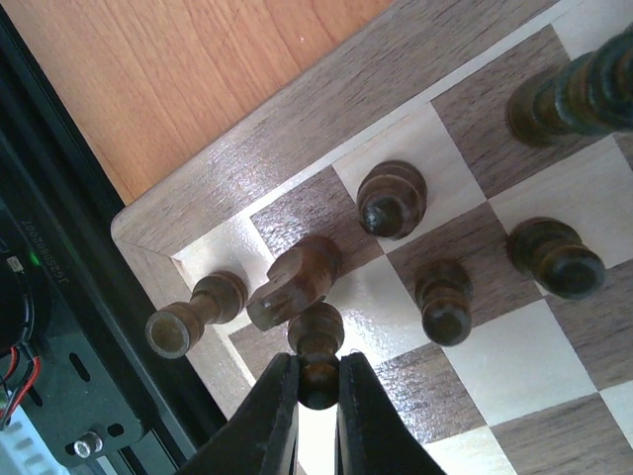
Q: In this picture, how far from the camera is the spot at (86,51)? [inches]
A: 5.9
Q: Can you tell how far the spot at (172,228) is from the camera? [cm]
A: 12.8
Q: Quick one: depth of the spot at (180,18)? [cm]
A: 13.7
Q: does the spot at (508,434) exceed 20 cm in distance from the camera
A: No
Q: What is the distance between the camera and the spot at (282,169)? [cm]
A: 11.4
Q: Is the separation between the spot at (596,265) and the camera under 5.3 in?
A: Yes
